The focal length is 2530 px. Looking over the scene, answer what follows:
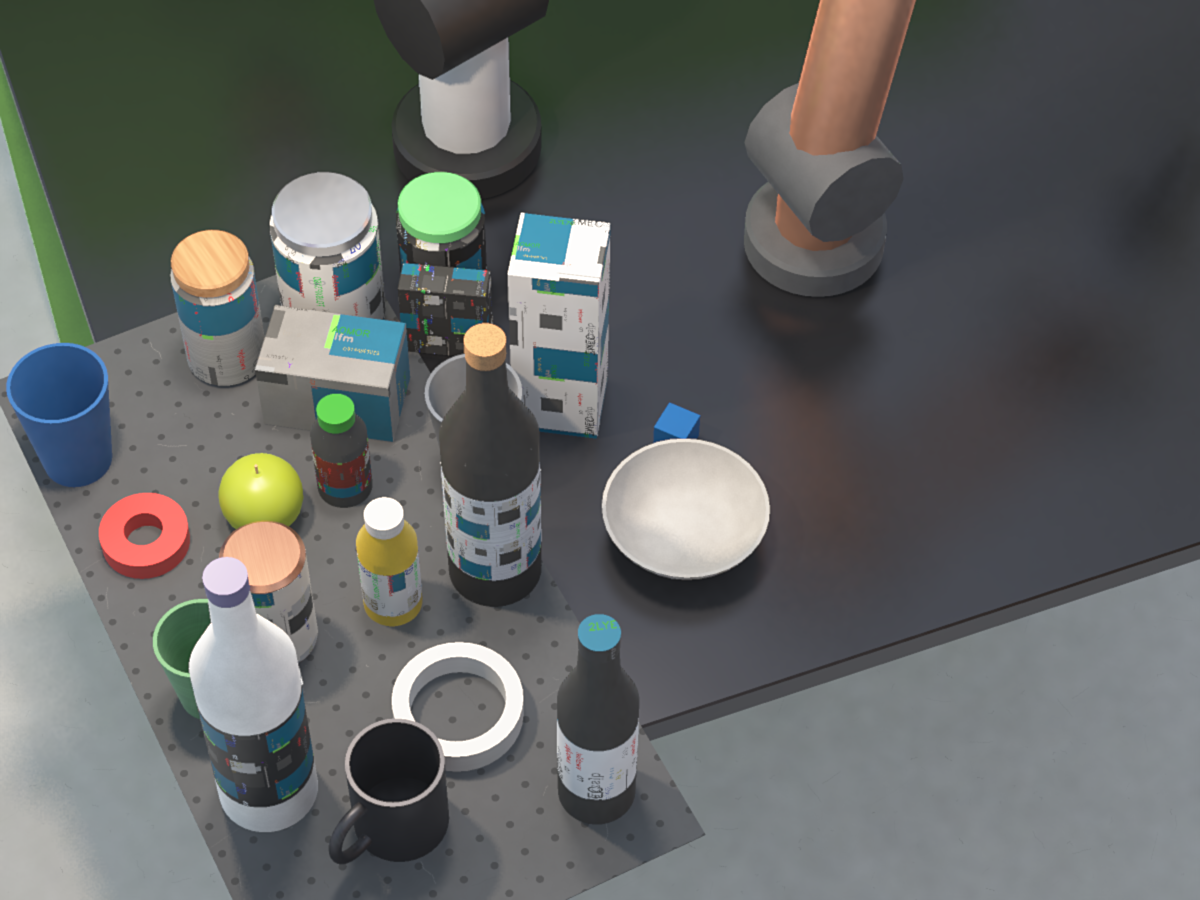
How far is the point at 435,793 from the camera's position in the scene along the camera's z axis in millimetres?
1856

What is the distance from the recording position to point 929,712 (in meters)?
2.75

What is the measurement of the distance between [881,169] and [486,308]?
0.35m

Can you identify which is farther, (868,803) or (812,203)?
(868,803)

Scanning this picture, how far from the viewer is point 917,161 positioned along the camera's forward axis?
233.0cm

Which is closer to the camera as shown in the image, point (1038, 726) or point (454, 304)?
point (454, 304)

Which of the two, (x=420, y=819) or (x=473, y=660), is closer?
(x=420, y=819)

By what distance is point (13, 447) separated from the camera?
115.72 inches

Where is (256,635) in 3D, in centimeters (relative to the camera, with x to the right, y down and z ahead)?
(-23.7, 12.8, 175.2)

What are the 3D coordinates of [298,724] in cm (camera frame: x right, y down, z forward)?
(-21.9, 19.9, 183.6)

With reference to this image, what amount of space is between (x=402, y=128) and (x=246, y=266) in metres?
0.29

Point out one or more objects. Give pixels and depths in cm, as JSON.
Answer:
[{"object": "jar", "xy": [328, 247], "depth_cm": 207.8}]

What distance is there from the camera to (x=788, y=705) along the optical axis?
274.9 cm

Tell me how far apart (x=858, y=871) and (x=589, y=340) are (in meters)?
0.84

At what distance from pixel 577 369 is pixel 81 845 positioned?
35.94 inches

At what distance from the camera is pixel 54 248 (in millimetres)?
2793

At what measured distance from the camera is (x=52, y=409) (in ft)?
6.91

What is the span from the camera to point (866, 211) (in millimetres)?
2175
